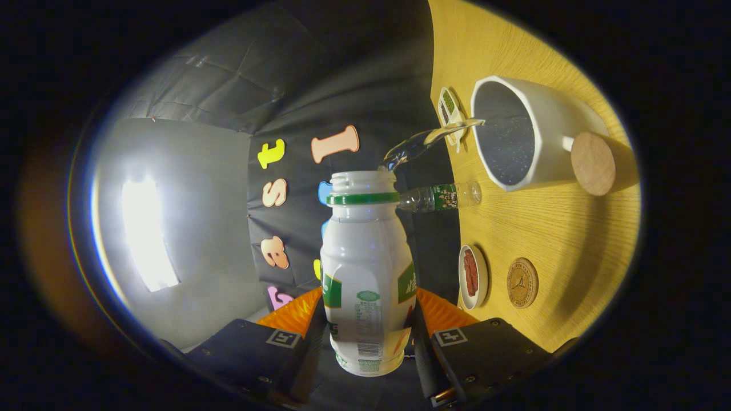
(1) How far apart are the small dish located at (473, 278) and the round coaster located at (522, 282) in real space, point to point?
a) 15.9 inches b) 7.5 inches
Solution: b) 7.5 inches
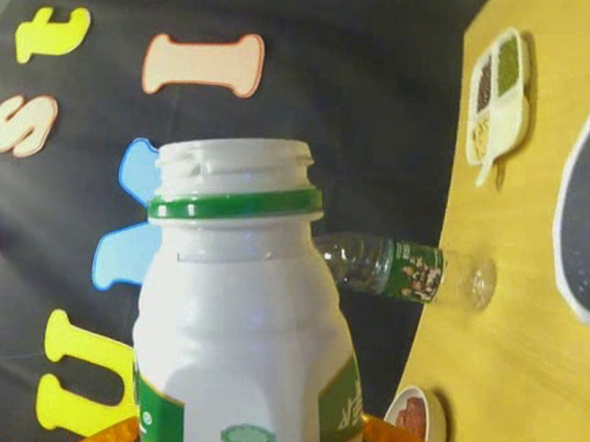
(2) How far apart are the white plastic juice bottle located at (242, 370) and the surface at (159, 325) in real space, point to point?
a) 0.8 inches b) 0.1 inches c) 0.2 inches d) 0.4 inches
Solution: a) 0.8 inches
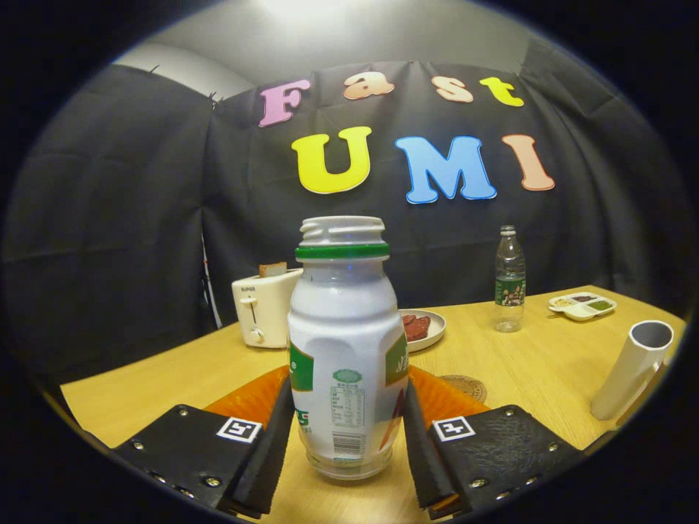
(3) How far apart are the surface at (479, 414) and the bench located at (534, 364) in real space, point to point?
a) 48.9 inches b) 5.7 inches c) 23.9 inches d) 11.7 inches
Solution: d) 11.7 inches
